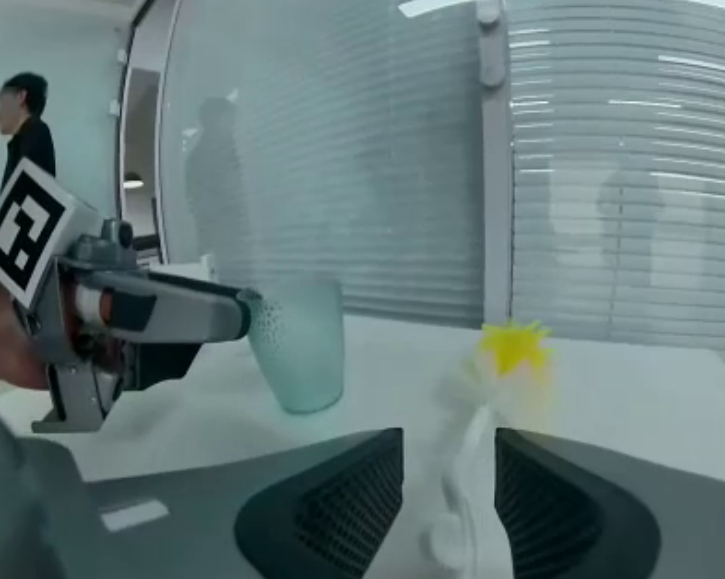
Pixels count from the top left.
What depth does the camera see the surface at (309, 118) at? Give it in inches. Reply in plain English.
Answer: Measured from the camera, the surface at (309, 118) is 19.5 inches away.
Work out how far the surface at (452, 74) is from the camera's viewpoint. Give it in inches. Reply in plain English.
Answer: The depth of the surface at (452, 74) is 12.9 inches.
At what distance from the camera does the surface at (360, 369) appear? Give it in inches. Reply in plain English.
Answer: The range from the camera to the surface at (360, 369) is 11.4 inches.
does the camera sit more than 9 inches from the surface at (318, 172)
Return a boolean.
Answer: true
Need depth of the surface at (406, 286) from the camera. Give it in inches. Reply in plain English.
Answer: The depth at the surface at (406, 286) is 18.0 inches.
